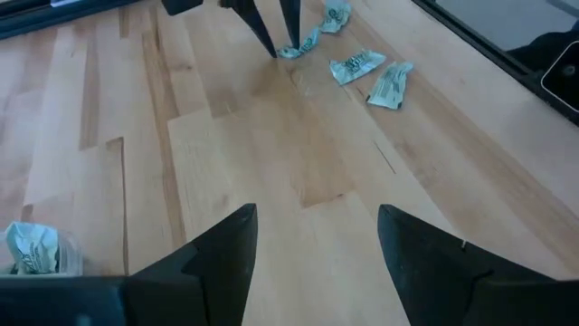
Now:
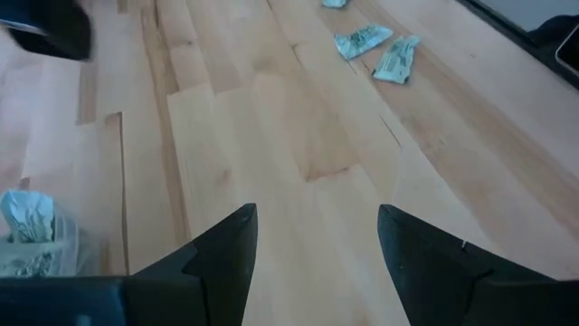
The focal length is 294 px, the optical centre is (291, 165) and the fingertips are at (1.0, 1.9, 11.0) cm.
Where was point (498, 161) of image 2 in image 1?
[487, 186]
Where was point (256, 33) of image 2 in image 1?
[254, 59]
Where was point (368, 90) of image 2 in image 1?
[363, 115]
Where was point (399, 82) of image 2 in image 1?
[393, 108]
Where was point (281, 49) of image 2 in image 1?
[278, 75]
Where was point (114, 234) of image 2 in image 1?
[115, 262]
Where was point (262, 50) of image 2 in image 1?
[260, 75]
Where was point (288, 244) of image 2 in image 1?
[285, 270]
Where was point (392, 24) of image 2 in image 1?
[385, 50]
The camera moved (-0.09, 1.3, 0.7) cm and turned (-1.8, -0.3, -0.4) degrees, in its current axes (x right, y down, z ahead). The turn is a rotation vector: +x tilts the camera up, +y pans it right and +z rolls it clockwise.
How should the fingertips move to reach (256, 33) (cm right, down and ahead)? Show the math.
In image 1: (254, 59)
Lens distortion: small
With the camera's turn undone = (254, 59) rotated by (1.8, 0.3, 0.4) degrees = (256, 48)
Parallax in y = 48 - 33 = 15 px
Pixels from centre = 48 - 165 = -117 px
Depth = (focal length × move down - pixels from centre × move ahead) / parallax = (294 × 1.3 - (-117) × 0.7) / 15 = (382.2 - (-81.9)) / 15 = 464.1 / 15 = 30.9 cm
Right of the camera = (x - centre x) × depth / focal length = (256 - 291) × 30.9 / 294 = -3.7 cm
Down from the camera = (y - centre y) × depth / focal length = (33 - 165) × 30.9 / 294 = -13.9 cm
From the fingertips = (right, down, depth) - fingertips = (-3.7, -13.9, 30.9) - (1.0, 1.9, 11.0) = (-4.7, -15.8, 19.9) cm
Between the fingers? no
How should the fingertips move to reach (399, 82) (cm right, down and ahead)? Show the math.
In image 1: (393, 108)
Lens distortion: small
With the camera's turn undone = (393, 108) rotated by (1.8, 0.3, 0.4) degrees = (396, 99)
Parallax in y = 99 - 82 = 17 px
Pixels from centre = 99 - 165 = -66 px
Depth = (focal length × move down - pixels from centre × move ahead) / parallax = (294 × 1.3 - (-66) × 0.7) / 17 = (382.2 - (-46.2)) / 17 = 428.4 / 17 = 25.2 cm
Right of the camera = (x - centre x) × depth / focal length = (399 - 291) × 25.2 / 294 = 9.3 cm
Down from the camera = (y - centre y) × depth / focal length = (82 - 165) × 25.2 / 294 = -7.1 cm
From the fingertips = (right, down, depth) - fingertips = (9.3, -7.1, 25.2) - (1.0, 1.9, 11.0) = (8.3, -9.0, 14.2) cm
Between the fingers? no
